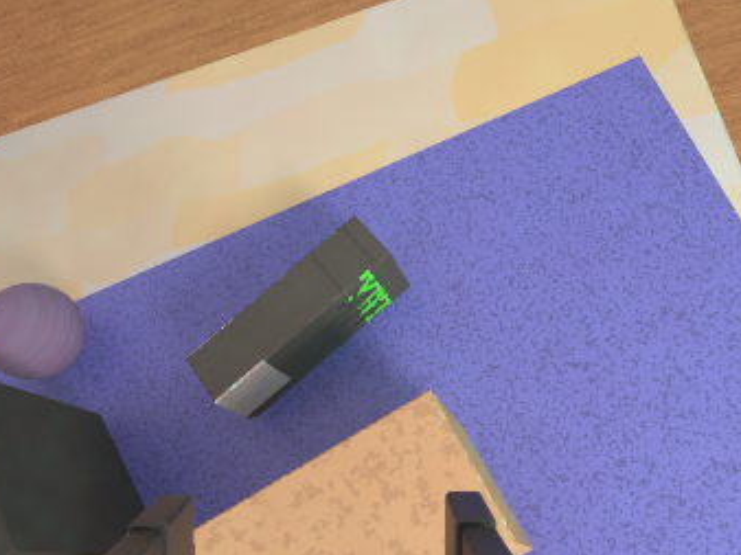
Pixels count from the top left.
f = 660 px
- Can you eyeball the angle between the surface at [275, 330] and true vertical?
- Approx. 89 deg
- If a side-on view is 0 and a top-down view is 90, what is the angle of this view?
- Approx. 61 deg
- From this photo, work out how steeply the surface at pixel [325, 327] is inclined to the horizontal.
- Approx. 89 deg
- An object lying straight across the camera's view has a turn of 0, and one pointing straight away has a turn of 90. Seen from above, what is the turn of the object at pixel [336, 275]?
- Approx. 37 deg
